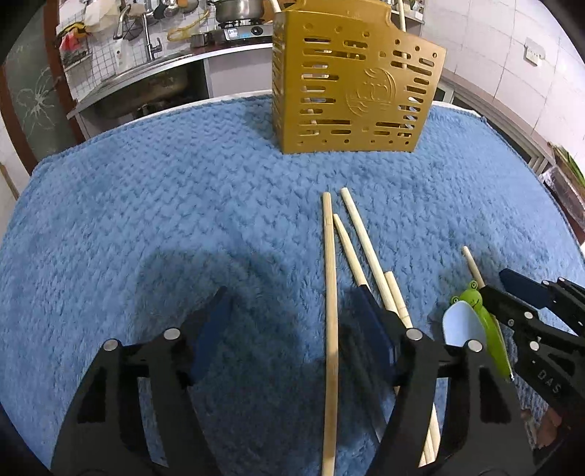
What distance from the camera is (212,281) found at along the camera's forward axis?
0.414 feet

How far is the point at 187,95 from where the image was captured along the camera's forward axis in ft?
2.755

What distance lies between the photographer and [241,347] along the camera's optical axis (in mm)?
105

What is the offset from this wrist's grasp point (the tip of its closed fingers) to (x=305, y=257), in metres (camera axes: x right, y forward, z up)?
(0.009, 0.007, 0.020)

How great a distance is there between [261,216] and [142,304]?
10.1cm

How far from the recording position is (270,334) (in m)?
0.110

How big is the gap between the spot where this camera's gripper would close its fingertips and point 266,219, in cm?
5.3

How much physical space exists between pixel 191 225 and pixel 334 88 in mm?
153

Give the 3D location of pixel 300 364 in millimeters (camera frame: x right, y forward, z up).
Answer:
(4, 102, -66)

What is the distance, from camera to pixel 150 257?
0.132 m

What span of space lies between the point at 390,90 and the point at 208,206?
0.183m

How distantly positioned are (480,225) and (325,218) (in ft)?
0.519

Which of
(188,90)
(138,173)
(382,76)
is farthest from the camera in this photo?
(188,90)

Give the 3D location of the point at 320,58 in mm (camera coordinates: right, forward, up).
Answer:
(21, 130, 129)

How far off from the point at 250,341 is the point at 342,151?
0.183 metres

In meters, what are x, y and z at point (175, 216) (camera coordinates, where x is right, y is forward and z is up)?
(-0.087, 0.153, 0.013)

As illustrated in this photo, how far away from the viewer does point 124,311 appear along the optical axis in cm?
10.9

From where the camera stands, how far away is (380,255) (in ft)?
0.460

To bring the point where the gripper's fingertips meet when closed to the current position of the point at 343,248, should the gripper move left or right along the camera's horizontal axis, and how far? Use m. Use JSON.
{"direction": "right", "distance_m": 0.033}

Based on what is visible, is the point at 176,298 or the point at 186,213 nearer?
the point at 176,298

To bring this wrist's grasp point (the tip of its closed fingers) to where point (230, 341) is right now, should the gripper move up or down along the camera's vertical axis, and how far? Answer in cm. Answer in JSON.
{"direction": "down", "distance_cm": 2.2}

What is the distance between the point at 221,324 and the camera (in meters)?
0.094

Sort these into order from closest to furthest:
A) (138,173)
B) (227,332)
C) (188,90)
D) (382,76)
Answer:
(227,332)
(382,76)
(138,173)
(188,90)

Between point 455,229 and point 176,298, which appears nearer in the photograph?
point 176,298

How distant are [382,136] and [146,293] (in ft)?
0.792

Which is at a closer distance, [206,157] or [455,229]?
[455,229]

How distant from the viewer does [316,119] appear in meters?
0.176
